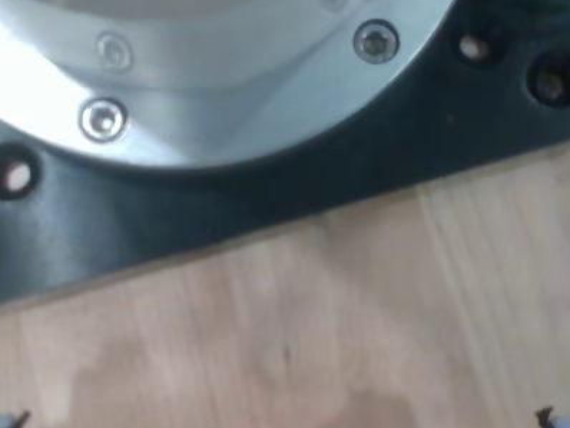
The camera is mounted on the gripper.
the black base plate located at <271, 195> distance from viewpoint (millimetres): 173
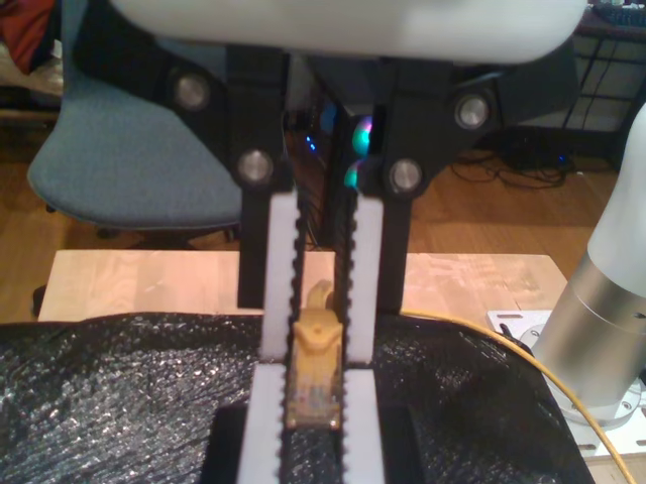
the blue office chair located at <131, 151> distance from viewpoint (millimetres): 1388
